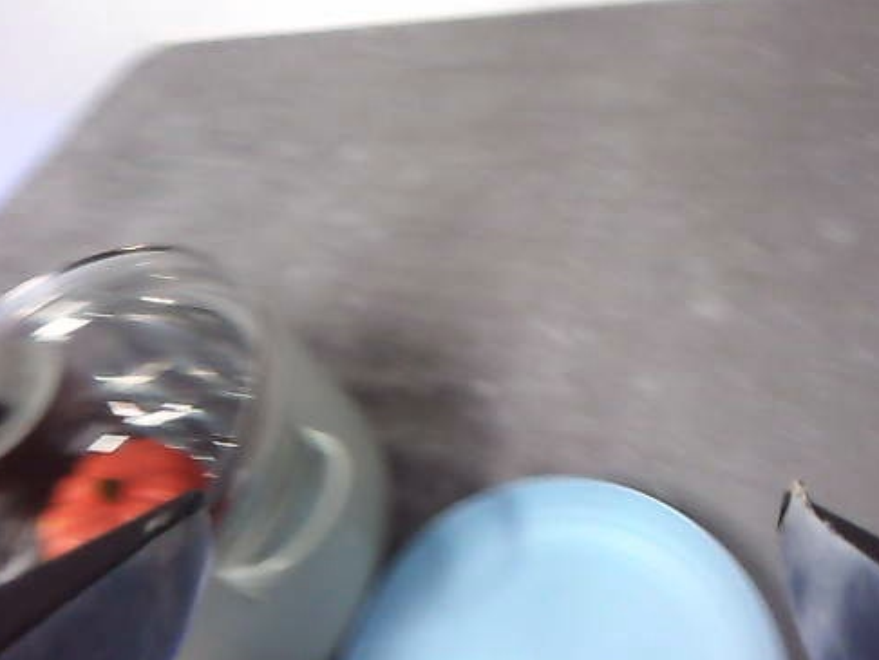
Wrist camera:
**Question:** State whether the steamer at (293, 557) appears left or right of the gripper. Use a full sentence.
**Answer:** The lateral correction needed for the steamer at (293, 557) is to the left.

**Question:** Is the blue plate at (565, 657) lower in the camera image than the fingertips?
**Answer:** Yes.

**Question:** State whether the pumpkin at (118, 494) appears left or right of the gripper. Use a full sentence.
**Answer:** The lateral correction needed for the pumpkin at (118, 494) is to the left.

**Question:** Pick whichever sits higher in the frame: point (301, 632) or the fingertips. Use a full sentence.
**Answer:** In the frame, the fingertips appear higher than point (301, 632).

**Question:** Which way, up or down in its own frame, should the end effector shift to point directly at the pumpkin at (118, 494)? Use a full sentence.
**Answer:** In the gripper frame, the vertical direction toward the pumpkin at (118, 494) is down.

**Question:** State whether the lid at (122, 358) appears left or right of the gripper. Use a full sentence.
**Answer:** The lateral correction needed for the lid at (122, 358) is to the left.

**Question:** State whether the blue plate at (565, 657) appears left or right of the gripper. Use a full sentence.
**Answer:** The lateral correction needed for the blue plate at (565, 657) is to the right.

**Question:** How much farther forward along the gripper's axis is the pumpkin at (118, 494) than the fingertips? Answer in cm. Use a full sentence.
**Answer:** The fingertips would come level with the pumpkin at (118, 494) after a forward move of 22.2 centimetres.

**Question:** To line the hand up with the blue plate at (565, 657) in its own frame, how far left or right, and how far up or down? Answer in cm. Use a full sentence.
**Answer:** In the tool frame, pointing the fingers straight at the blue plate at (565, 657) calls for a shift of 3.2 centimetres to the right and 19.7 centimetres down.

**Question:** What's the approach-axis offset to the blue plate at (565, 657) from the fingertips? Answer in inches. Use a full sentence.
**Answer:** Moving straight along its axis, the tool tip reaches the level of the blue plate at (565, 657) after 7.4 inches.

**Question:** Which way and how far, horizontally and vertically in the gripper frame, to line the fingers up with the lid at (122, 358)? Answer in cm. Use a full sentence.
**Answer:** In the gripper frame, pointing the fingers straight at the lid at (122, 358) calls for a shift of 21.0 centimetres to the left and 9.6 centimetres down.

